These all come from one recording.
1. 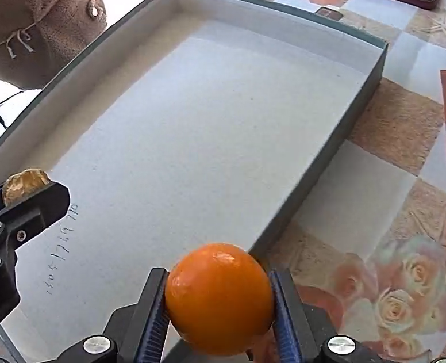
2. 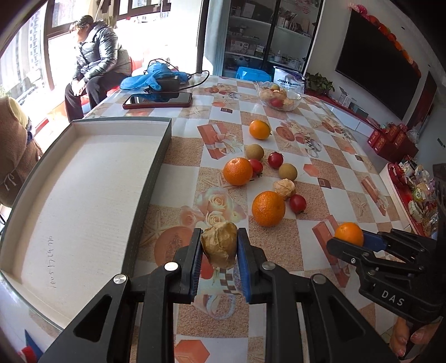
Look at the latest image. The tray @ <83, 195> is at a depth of 0.170 meters.
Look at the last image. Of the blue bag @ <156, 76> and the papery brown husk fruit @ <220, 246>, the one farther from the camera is the blue bag.
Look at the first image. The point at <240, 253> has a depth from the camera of 0.106 meters.
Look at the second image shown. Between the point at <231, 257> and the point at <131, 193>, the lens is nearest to the point at <231, 257>.
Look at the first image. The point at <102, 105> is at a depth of 0.273 meters.
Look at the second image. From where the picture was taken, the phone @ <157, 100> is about 0.332 meters away.
